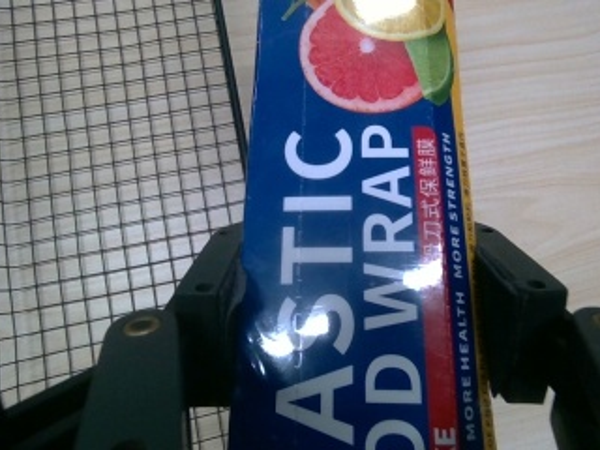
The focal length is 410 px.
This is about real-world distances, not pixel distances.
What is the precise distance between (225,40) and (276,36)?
0.183m

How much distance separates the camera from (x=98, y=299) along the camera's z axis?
0.235 m

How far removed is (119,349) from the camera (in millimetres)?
62

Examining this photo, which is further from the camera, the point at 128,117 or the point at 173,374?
the point at 128,117

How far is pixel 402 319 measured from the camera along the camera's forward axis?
7.7 cm

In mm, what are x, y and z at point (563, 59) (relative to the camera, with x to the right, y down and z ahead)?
(184, -116, 276)

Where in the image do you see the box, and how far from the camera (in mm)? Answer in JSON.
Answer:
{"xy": [357, 233], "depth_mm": 83}

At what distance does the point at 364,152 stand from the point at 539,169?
22.5cm

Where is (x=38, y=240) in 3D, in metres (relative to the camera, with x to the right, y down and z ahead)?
(-0.152, 0.009, 0.238)

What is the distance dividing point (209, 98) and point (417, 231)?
0.694 ft

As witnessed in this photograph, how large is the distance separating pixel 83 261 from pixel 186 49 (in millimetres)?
147

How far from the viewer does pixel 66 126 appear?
0.824ft

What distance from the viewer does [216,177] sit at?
251 mm

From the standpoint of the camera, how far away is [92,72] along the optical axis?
25.7cm

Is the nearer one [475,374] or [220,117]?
[475,374]

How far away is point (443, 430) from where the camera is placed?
0.071 metres

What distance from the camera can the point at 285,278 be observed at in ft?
0.270

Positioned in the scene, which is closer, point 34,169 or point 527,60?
point 34,169
